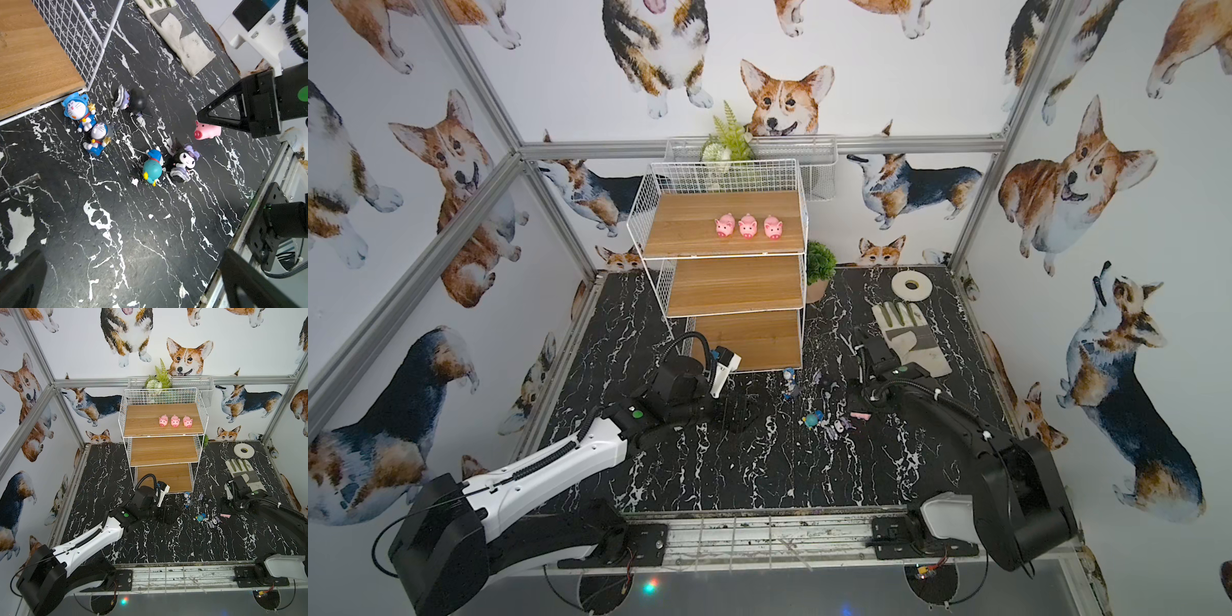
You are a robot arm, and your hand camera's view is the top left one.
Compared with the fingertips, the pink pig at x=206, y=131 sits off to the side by 4.4 in right.
